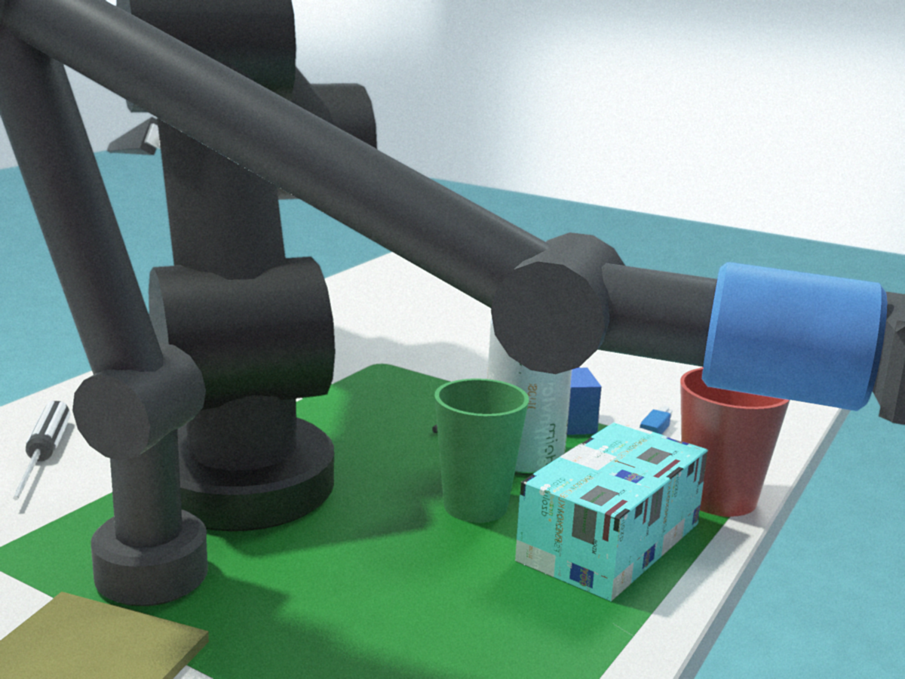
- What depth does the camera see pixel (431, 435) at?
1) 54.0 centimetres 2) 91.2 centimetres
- 2) 91.2 centimetres
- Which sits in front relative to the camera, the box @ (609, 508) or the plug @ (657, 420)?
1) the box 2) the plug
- 1) the box
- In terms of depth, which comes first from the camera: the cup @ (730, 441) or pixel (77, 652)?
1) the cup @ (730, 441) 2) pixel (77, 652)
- 2) pixel (77, 652)
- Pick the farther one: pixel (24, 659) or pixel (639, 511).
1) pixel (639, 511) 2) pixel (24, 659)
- 1) pixel (639, 511)
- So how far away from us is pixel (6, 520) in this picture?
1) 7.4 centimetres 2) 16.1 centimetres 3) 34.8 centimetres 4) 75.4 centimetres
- 4) 75.4 centimetres
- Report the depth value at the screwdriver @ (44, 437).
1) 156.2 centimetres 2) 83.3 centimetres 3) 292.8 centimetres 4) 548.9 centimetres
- 2) 83.3 centimetres
